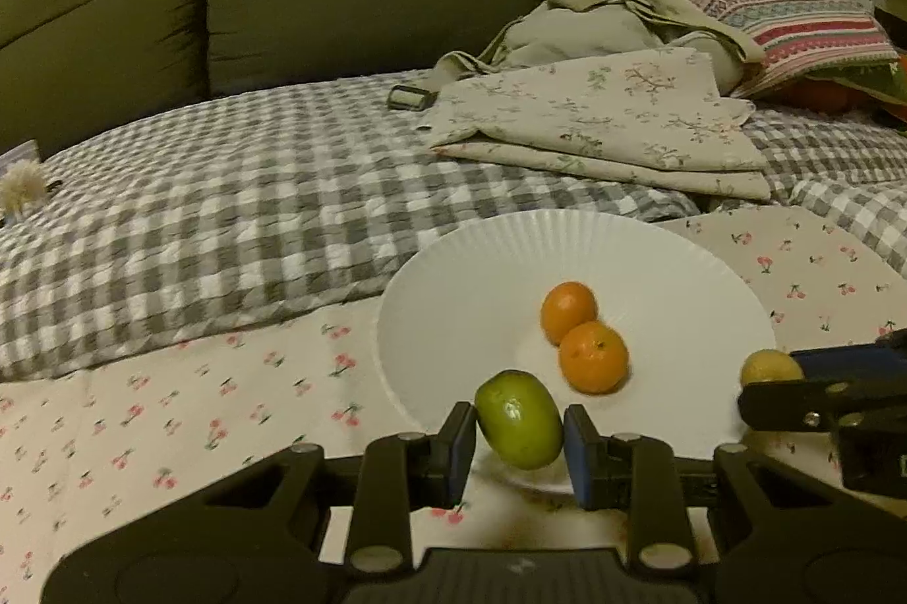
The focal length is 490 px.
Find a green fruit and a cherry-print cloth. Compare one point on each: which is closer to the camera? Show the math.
Green fruit: at (517, 410), depth: about 14.8 cm
Cherry-print cloth: at (224, 384), depth: about 25.4 cm
Comparison: 14.8 < 25.4
Closer to the camera: green fruit
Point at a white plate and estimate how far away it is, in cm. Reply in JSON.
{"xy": [459, 312], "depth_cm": 28.0}
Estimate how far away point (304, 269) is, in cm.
30.1
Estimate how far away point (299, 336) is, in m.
0.286
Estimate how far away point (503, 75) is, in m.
0.512
